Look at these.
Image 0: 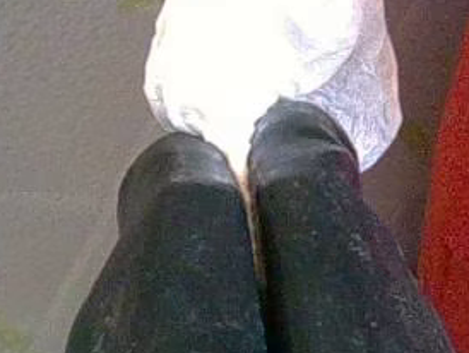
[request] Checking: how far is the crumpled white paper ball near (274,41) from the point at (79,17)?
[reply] Just about 16.0 cm.
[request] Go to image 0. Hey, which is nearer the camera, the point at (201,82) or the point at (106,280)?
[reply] Looks like the point at (106,280).
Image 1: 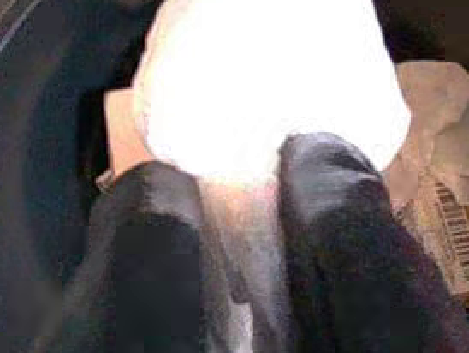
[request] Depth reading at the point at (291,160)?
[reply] About 8.9 cm.
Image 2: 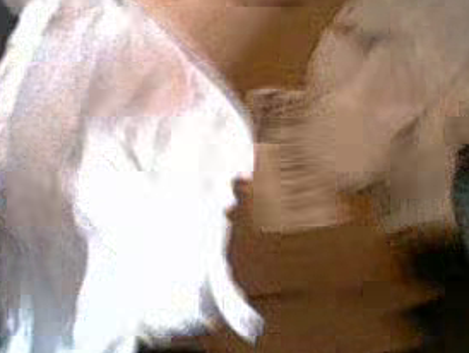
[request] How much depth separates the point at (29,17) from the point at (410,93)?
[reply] The point at (410,93) is farther by 20.9 cm.
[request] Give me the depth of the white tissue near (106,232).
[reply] Depth: 9.3 cm.
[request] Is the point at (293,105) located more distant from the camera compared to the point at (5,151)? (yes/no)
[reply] Yes.
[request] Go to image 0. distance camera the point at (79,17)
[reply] Approximately 24.1 cm.
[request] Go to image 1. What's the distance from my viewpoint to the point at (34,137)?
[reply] That's 33.1 cm.
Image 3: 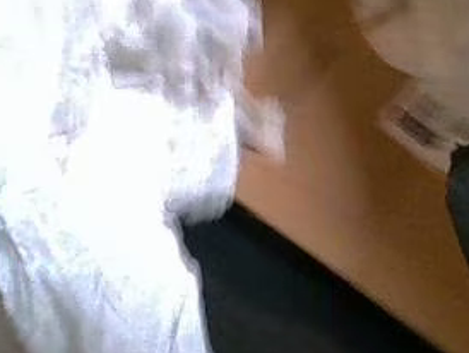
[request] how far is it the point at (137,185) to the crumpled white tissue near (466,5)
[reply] About 20.9 cm, straight-line.
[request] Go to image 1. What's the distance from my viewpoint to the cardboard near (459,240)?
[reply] Its depth is about 32.2 cm.
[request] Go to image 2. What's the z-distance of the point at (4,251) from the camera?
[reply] Close to 9.3 cm.
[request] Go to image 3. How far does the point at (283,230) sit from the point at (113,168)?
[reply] It's about 26.9 cm.
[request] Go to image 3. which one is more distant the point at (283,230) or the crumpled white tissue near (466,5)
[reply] It's the point at (283,230).
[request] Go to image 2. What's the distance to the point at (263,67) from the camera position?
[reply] It's 34.2 cm away.
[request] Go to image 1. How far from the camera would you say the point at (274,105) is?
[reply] The point at (274,105) sits about 9.7 cm away.
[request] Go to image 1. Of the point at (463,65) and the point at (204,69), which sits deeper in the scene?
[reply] It's the point at (463,65).
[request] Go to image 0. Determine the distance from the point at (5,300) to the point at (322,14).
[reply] The distance is about 28.8 cm.
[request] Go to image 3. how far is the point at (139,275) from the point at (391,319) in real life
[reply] Somewhere around 29.0 cm.
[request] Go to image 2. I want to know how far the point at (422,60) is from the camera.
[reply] 29.9 cm.
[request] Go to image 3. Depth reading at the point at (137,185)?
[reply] Roughly 11.5 cm from the viewpoint.
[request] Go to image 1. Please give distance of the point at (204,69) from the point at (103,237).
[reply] Around 3.7 cm, point to point.
